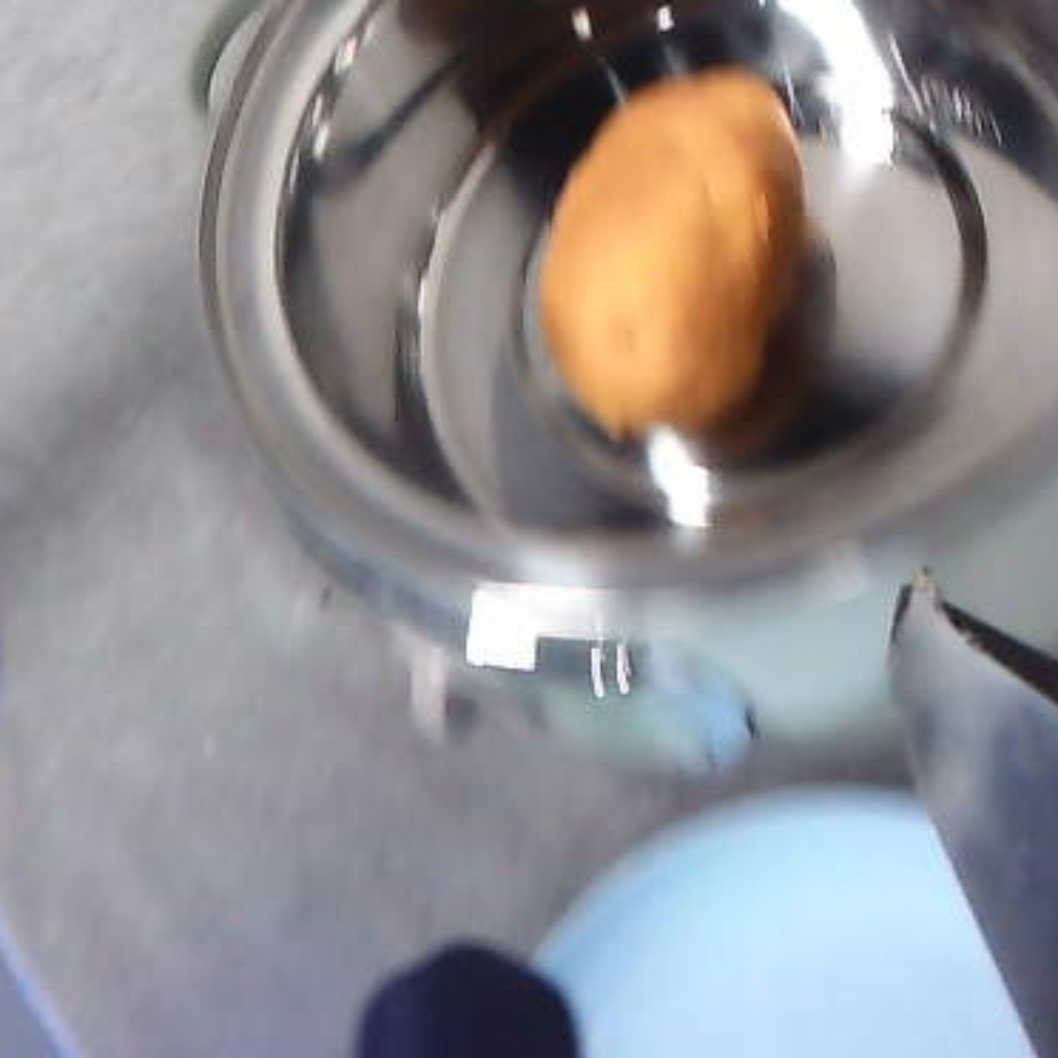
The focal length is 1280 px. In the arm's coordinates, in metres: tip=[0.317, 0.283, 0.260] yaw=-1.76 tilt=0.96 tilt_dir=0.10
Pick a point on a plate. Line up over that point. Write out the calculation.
Plate: at (797, 945)
Where the gripper would land: (785, 924)
Error right in the picture ≈ 0.002 m
Error up in the picture ≈ -0.005 m
Picture right, in the arm's axes = (cos(yaw), sin(yaw)) = (cos(-1.76), sin(-1.76)) = (-0.188, -0.982)
Picture up, in the arm's axes = (-sin(yaw), cos(yaw)) = (0.982, -0.188)
Move = error right × picture right + error up × picture up = 0.002 × (-0.188, -0.982) + (-0.005) × (0.982, -0.188) = (-0.005, -0.001) m
Goal = tip + move = (0.317, 0.283) + (-0.005, -0.001) = (0.312, 0.282) m
Distance to move = √((-0.005)² + (-0.001)²) = 0.005 m
Lined up before the move (within 0.02 m)? 0.005 < 0.02, so yes
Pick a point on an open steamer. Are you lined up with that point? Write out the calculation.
Open steamer: at (373, 519)
Where the gripper would land: (785, 924)
Error right in the picture ≈ -0.061 m
Error up in the picture ≈ 0.067 m
Picture right, in the arm's axes = (cos(yaw), sin(yaw)) = (cos(-1.76), sin(-1.76)) = (-0.188, -0.982)
Picture up, in the arm's axes = (-sin(yaw), cos(yaw)) = (0.982, -0.188)
Move = error right × picture right + error up × picture up = -0.061 × (-0.188, -0.982) + 0.067 × (0.982, -0.188) = (0.077, 0.047) m
Goal = tip + move = (0.317, 0.283) + (0.077, 0.047) = (0.394, 0.330) m
Distance to move = √(0.077² + 0.047²) = 0.090 m
Lined up (within 0.02 m)? 0.090 ≥ 0.02, so no
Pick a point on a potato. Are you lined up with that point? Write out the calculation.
Potato: at (669, 251)
Where the gripper would land: (785, 924)
Error right in the picture ≈ 0.005 m (measured parallel to the ground, though from here the point appears left of the landing spot)
Error up in the picture ≈ 0.134 m
Picture right, in the arm's axes = (cos(yaw), sin(yaw)) = (cos(-1.76), sin(-1.76)) = (-0.188, -0.982)
Picture up, in the arm's axes = (-sin(yaw), cos(yaw)) = (0.982, -0.188)
Move = error right × picture right + error up × picture up = 0.005 × (-0.188, -0.982) + 0.134 × (0.982, -0.188) = (0.131, -0.030) m
Goal = tip + move = (0.317, 0.283) + (0.131, -0.030) = (0.448, 0.253) m
Distance to move = √(0.131² + (-0.030)²) = 0.134 m
Lined up (within 0.02 m)? 0.134 ≥ 0.02, so no
